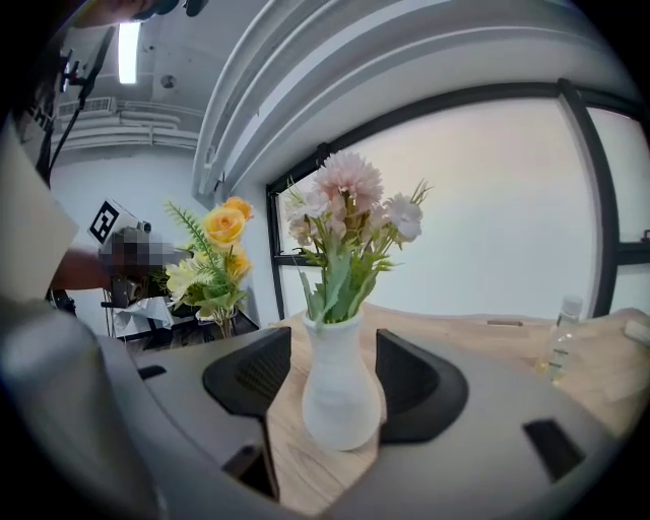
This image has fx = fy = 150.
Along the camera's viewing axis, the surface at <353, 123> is 815 millimetres out.
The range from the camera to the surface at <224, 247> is 132 millimetres.
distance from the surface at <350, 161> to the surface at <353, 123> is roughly 1087 millimetres
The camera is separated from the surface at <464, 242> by 620 millimetres.
